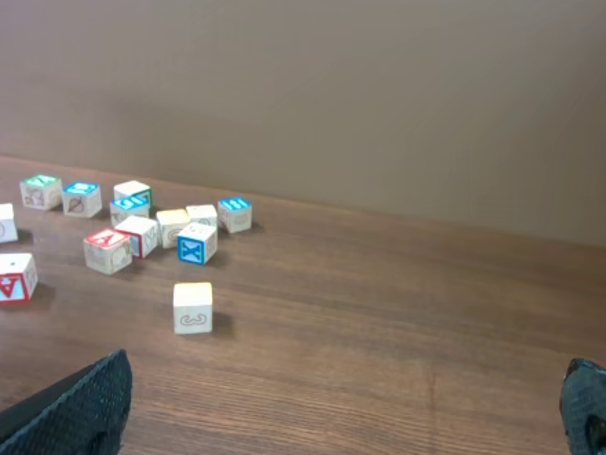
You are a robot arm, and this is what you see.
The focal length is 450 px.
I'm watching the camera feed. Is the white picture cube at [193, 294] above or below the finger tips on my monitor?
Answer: above
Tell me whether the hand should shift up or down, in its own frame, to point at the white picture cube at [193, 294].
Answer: down
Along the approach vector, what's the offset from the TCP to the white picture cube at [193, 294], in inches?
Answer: ~9.2 in
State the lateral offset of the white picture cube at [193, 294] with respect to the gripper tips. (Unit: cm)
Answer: 12.8 cm left
